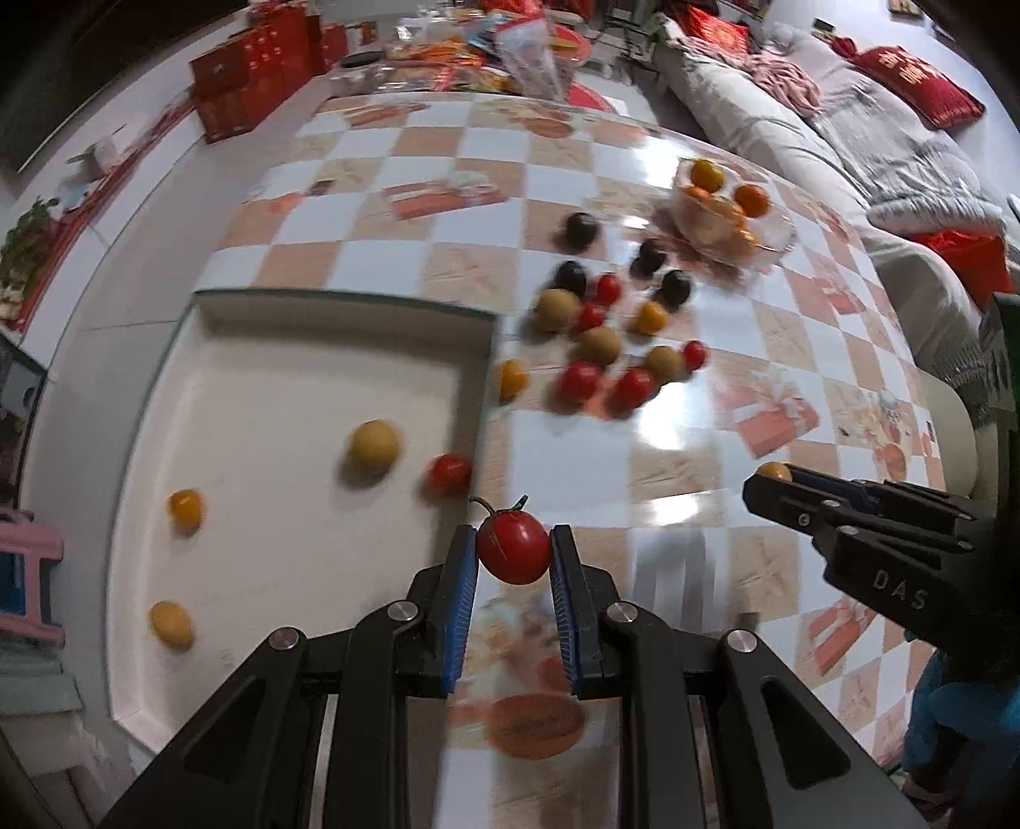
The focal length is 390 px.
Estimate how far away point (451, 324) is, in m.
0.208
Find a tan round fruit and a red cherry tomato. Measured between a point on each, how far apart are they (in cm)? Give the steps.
Tan round fruit: at (375, 444), depth ≈ 17.6 cm
Red cherry tomato: at (513, 553), depth ≈ 11.1 cm
Difference across the image ≈ 7.1 cm
Depth difference = 17.6 − 11.1 = 6.5 cm
Total distance = √(difference across the image² + depth difference²) = √(7.1² + 6.5²) = 9.6 cm
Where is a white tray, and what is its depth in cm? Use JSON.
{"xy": [268, 408], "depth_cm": 19.8}
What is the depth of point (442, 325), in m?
0.211
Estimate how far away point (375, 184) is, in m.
0.276
